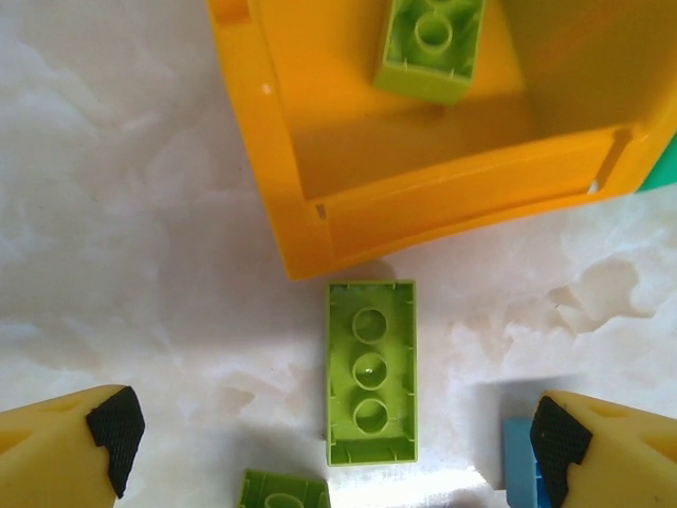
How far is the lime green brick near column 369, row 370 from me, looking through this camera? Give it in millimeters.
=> Roughly 148 millimeters.
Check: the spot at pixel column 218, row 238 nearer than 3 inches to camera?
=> No.
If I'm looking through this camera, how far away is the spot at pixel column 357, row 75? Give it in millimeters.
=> Roughly 159 millimeters.
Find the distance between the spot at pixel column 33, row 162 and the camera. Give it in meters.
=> It's about 0.149 meters away.
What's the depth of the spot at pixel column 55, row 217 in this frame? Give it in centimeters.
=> Close to 14.9 centimeters.
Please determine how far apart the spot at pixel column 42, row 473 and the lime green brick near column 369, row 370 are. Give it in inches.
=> ~4.0 inches
